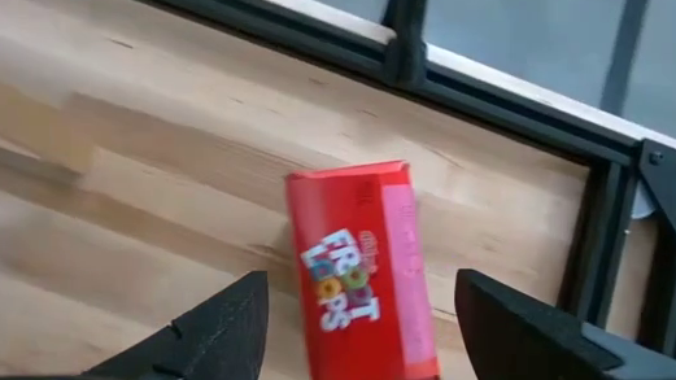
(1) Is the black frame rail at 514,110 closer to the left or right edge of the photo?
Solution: right
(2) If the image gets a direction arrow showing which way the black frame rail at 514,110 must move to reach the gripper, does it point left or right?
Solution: left
